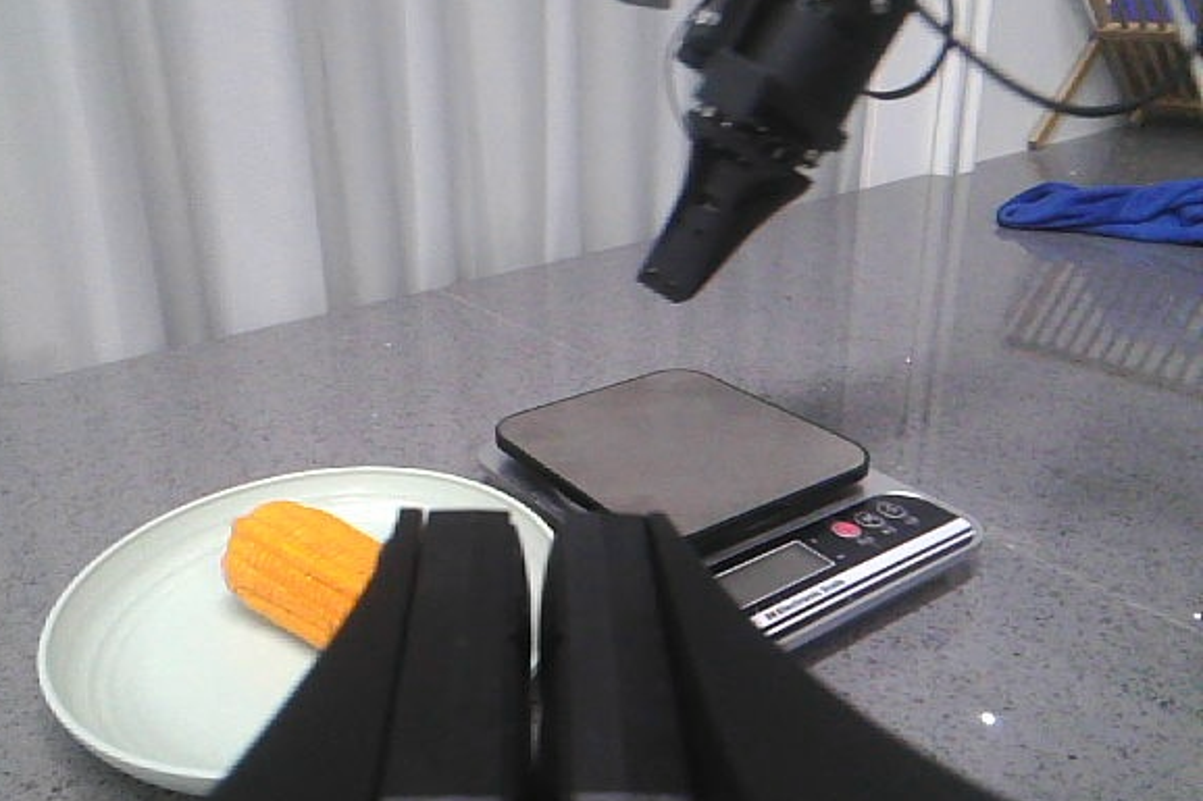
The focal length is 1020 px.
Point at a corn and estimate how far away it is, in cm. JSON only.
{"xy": [298, 564], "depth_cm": 39.7}
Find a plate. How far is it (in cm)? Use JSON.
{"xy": [165, 675], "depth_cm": 39.4}
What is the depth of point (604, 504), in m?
0.456
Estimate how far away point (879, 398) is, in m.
0.621
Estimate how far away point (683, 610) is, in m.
0.092
